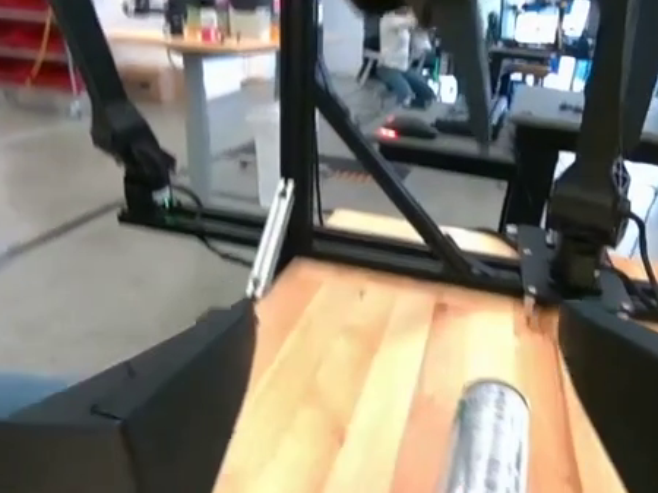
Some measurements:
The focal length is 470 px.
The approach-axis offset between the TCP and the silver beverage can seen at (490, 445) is 14.5 centimeters.
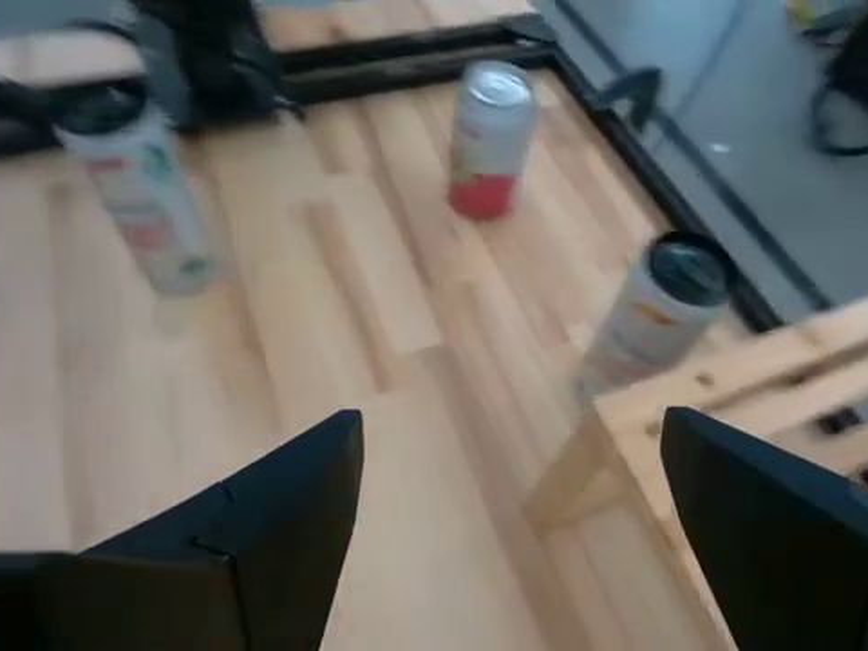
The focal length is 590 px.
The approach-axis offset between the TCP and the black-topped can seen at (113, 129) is 26.3 centimeters.
